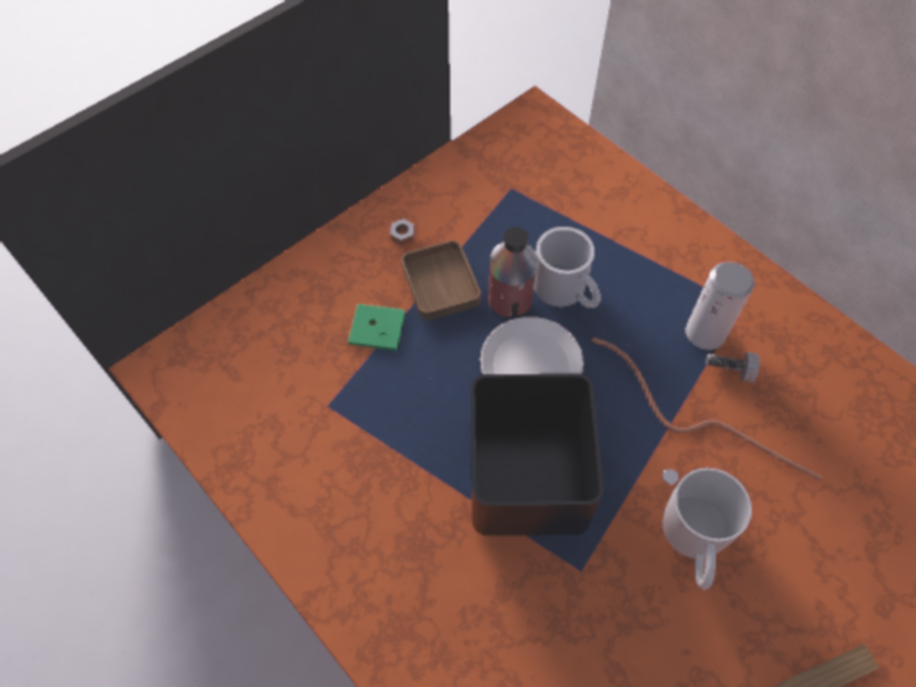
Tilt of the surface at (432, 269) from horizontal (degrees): 0
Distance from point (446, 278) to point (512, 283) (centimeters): 14.5
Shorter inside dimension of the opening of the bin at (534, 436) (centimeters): 13.3
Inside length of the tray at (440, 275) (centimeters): 10.0
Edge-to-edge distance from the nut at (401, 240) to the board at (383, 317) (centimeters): 11.1
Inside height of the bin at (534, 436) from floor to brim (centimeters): 10.4
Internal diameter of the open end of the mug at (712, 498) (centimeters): 7.9
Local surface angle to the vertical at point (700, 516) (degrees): 90
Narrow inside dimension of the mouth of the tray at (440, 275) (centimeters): 8.2
